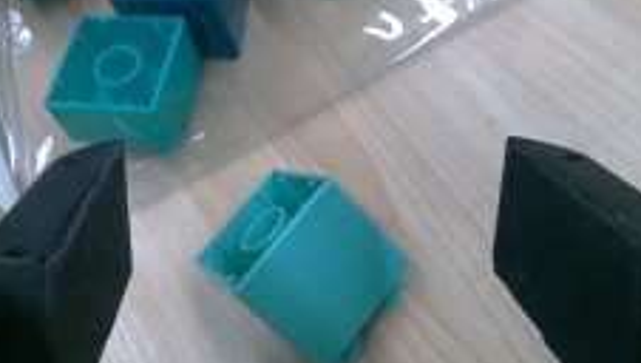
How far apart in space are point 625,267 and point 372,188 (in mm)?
90

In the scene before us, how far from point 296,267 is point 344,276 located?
0.011 metres

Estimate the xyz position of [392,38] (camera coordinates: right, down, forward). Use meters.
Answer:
(0.021, -0.042, 0.180)

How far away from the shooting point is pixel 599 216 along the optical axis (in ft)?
0.261

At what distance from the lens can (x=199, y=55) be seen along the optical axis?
181 mm

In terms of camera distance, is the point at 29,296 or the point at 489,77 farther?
the point at 489,77

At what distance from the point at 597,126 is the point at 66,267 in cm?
14.0

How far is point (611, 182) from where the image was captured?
0.087m

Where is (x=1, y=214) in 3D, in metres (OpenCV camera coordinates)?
(-0.075, 0.008, 0.138)

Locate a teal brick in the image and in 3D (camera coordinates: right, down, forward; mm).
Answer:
(123,80), at (-52, -26, 156)

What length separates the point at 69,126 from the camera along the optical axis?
0.527 feet

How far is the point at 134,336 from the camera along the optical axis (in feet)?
0.502

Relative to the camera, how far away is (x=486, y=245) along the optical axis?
0.508ft

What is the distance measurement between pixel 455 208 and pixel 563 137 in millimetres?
34

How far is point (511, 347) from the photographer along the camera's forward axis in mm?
145

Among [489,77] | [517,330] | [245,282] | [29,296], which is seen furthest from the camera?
[489,77]

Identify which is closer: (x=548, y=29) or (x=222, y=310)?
(x=222, y=310)

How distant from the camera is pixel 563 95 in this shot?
6.64 inches
